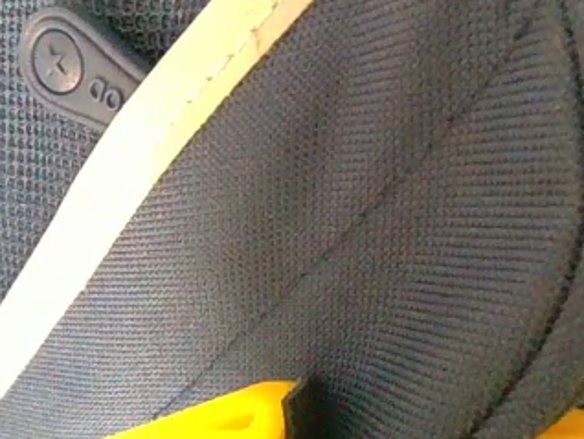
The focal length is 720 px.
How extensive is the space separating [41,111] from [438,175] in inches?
2.35

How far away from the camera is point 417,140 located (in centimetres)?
7.9

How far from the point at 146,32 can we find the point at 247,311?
0.04m

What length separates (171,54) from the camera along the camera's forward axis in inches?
3.51

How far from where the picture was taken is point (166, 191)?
0.10 m

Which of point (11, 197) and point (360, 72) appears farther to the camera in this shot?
point (11, 197)

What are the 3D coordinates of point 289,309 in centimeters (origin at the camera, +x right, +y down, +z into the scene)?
(0.0, 1.1, 9.2)

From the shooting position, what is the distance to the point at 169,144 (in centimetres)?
9.4

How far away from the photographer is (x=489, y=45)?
71mm

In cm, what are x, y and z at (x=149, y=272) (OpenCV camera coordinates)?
(-1.9, 0.7, 10.3)

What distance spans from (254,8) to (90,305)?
0.175 feet

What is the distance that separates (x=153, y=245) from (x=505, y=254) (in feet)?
0.16

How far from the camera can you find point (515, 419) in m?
0.07

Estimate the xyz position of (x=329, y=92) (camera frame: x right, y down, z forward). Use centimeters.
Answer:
(0.4, -1.5, 8.3)

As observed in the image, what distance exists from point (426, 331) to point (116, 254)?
0.05 meters

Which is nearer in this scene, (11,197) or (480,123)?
(480,123)

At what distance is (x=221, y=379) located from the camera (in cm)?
10.2

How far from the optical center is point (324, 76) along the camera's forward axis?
0.08 metres

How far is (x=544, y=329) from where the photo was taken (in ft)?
0.23

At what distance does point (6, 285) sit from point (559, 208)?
9.0 centimetres
